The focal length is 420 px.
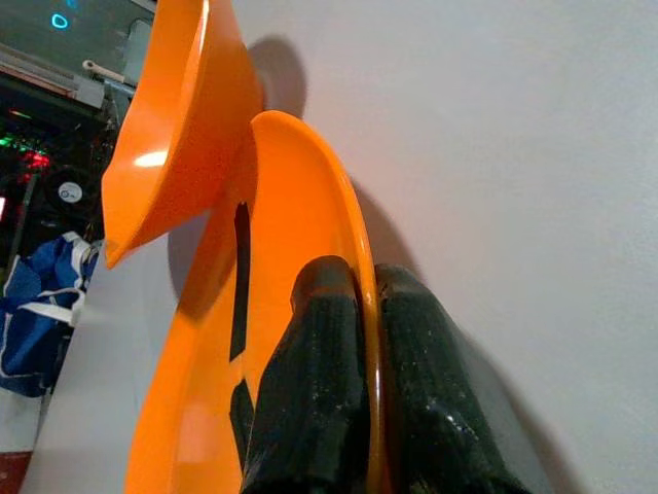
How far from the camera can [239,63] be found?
0.19m

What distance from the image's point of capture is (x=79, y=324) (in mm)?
668

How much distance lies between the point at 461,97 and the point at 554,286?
6.4 cm

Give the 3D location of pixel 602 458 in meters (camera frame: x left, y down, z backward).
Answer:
(-0.052, 0.041, -0.079)

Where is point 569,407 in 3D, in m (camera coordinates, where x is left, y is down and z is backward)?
(-0.049, 0.034, -0.085)

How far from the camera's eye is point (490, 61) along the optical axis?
4.74 inches

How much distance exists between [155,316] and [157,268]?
46mm

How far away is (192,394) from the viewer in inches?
8.59

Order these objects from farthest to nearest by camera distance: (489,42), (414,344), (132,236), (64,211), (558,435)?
1. (64,211)
2. (132,236)
3. (489,42)
4. (558,435)
5. (414,344)

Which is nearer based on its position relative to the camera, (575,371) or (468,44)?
(575,371)

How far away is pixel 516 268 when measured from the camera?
0.10m

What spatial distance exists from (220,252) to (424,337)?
17.7cm

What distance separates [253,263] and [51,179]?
2.899ft

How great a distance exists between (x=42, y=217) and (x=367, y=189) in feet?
3.17

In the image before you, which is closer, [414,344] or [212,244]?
[414,344]

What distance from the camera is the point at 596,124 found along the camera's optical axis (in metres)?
0.10

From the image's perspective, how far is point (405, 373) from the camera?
6.1 cm

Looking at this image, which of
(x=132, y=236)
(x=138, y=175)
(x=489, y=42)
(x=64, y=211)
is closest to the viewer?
(x=489, y=42)

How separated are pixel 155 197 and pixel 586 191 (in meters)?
0.16

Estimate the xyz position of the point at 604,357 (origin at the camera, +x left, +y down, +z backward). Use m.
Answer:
(-0.054, 0.023, -0.082)

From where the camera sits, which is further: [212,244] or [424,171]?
[212,244]

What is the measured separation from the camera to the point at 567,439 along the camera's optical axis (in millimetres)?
84

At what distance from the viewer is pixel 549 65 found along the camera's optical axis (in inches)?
4.19
